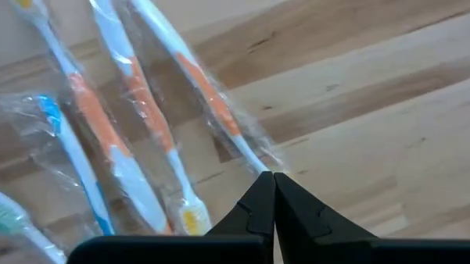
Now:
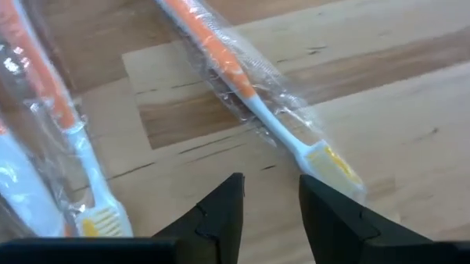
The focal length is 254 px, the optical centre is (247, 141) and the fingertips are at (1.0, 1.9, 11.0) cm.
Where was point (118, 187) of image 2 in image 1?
[200, 190]
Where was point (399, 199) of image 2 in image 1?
[400, 191]
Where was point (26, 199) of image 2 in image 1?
[144, 199]
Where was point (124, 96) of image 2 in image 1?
[200, 128]
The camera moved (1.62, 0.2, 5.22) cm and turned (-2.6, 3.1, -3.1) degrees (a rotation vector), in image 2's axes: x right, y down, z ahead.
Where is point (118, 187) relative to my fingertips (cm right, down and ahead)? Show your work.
Same point in image 1: (200, 190)
Lens distortion: small
Corrected for the turn = (200, 190) rotated by (2.6, -3.1, 3.1) degrees = (184, 176)
Shift in x = 184 - 118 = 66 px
Pixels from centre = 184 - 247 = -63 px
Depth = (focal length · move right - pixels from centre · move ahead) / shift = (254 · 1.62 - (-63) · 5.22) / 66 = (411.48 - (-328.86)) / 66 = 740.34 / 66 = 11.2 cm
Right of the camera = (x - centre x) · depth / focal length = (118 - 247) · 11.2 / 254 = -5.7 cm
Down from the camera = (y - centre y) · depth / focal length = (187 - 141) · 11.2 / 254 = 2.0 cm
From the fingertips = (right, down, depth) - fingertips = (-5.7, 2.0, 11.2) - (1.0, 1.9, 11.0) = (-6.7, 0.1, 0.2) cm
Would closing now pinch that exact spot? no
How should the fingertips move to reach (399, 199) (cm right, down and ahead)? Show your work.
Same point in image 1: (400, 191)
Lens distortion: small
Corrected for the turn = (400, 191) rotated by (2.6, -3.1, 3.1) degrees = (378, 185)
Shift in x = 378 - 399 = -21 px
Pixels from centre = 378 - 247 = 131 px
Depth = (focal length · move right - pixels from centre · move ahead) / shift = (254 · 1.62 - 131 · 5.22) / (-21) = (411.48 - 683.82) / (-21) = -272.34 / (-21) = 13.0 cm
Right of the camera = (x - centre x) · depth / focal length = (399 - 247) · 13.0 / 254 = 7.8 cm
Down from the camera = (y - centre y) · depth / focal length = (199 - 141) · 13.0 / 254 = 3.0 cm
From the fingertips = (right, down, depth) - fingertips = (7.8, 3.0, 13.0) - (1.0, 1.9, 11.0) = (6.8, 1.1, 2.0) cm
Would closing now pinch that exact spot? no
